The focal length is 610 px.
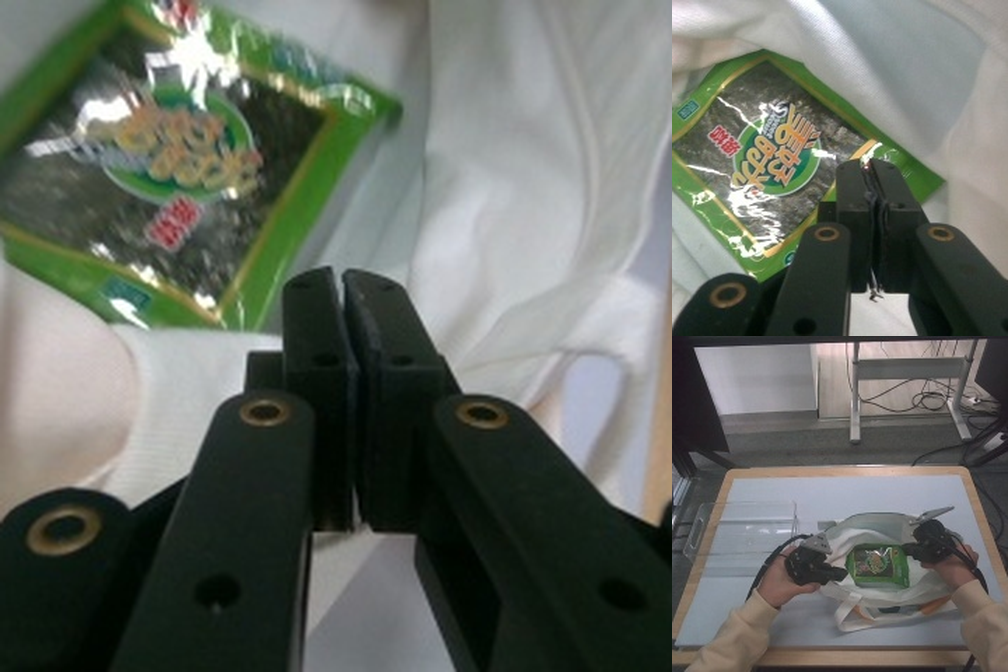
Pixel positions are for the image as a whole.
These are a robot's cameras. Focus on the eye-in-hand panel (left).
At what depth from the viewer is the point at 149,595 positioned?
5.1cm

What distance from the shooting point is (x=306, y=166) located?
19.8cm

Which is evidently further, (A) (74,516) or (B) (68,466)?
(B) (68,466)

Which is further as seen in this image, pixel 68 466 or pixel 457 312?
pixel 457 312

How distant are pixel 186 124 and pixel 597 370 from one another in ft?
0.540

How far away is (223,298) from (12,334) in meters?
0.062

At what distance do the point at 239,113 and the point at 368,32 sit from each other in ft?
0.289

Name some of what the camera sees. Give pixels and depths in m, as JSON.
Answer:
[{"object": "packet", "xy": [172, 175], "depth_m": 0.187}]

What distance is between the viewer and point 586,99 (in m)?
0.189

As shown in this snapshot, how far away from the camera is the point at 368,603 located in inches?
6.67

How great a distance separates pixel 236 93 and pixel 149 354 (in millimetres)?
114

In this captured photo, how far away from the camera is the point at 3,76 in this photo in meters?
0.172

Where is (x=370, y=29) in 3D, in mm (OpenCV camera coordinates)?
(14, -129, 257)

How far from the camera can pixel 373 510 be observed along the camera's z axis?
0.087 meters

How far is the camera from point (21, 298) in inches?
4.90

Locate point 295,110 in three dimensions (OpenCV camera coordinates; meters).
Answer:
(-0.014, -0.077, 0.207)

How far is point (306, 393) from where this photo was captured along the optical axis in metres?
0.085

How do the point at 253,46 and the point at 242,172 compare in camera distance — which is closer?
the point at 242,172
